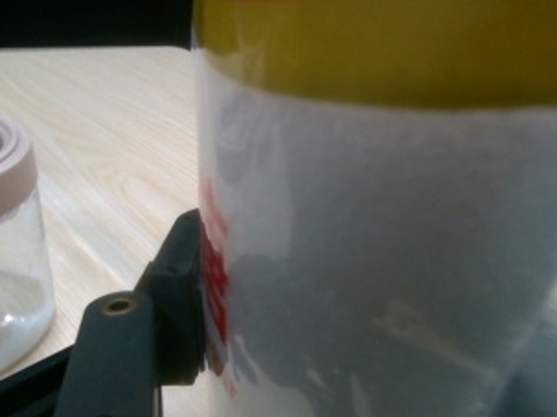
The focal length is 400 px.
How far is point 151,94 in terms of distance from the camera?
1.646 feet

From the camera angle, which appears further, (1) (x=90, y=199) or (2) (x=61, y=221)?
(1) (x=90, y=199)

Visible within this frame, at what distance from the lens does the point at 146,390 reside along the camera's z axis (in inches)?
2.00

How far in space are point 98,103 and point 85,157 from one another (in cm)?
13.1

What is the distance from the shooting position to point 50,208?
0.27 m

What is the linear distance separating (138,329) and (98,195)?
0.26 metres

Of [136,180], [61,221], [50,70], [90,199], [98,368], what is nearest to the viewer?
[98,368]

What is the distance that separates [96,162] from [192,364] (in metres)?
0.30

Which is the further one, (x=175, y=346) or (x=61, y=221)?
(x=61, y=221)

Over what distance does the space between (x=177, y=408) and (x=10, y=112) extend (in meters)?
0.35

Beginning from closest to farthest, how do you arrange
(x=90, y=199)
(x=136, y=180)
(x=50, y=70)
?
(x=90, y=199) → (x=136, y=180) → (x=50, y=70)

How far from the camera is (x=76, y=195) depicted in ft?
0.94

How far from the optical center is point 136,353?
57 millimetres

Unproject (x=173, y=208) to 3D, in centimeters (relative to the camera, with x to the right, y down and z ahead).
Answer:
(-8.0, 0.0, 30.0)

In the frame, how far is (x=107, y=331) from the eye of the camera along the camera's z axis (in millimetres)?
61

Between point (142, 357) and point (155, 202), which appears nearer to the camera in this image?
point (142, 357)

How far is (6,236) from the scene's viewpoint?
0.476 feet

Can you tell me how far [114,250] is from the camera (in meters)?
0.25

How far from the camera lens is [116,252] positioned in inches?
9.63

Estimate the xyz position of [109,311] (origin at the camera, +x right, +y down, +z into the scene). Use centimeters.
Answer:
(-2.9, 1.8, 6.7)

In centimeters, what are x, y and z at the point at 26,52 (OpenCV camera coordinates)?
(-35.3, -21.9, 54.0)

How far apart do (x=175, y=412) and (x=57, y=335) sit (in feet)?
0.23

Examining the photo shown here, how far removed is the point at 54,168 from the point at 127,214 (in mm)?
87
